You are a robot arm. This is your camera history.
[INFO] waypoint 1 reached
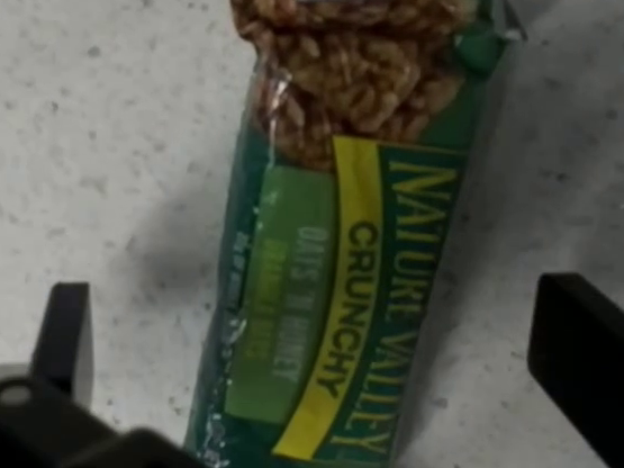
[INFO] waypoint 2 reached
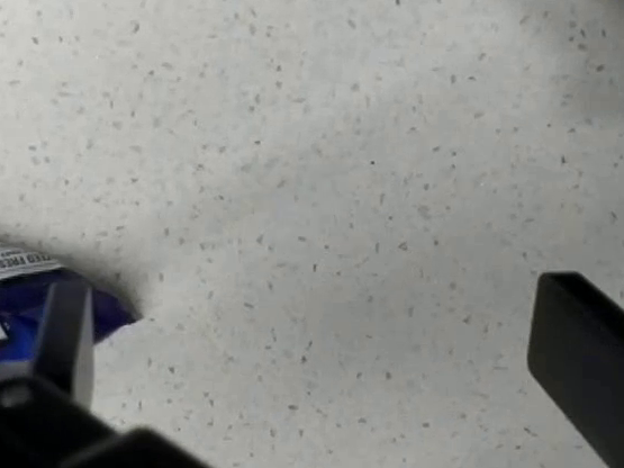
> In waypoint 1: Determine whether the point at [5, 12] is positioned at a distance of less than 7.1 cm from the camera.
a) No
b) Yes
a) No
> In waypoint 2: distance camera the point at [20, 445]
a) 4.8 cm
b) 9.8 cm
b) 9.8 cm
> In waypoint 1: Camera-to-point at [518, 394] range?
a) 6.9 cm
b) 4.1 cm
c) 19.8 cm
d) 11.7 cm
c) 19.8 cm
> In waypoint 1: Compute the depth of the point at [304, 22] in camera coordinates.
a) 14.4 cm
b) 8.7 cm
a) 14.4 cm
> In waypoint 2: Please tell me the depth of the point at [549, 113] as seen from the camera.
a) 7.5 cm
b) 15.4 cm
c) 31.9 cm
c) 31.9 cm
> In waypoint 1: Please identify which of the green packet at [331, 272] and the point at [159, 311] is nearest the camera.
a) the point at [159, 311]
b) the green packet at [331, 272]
b) the green packet at [331, 272]
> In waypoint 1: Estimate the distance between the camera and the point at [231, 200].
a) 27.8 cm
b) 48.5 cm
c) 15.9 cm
c) 15.9 cm
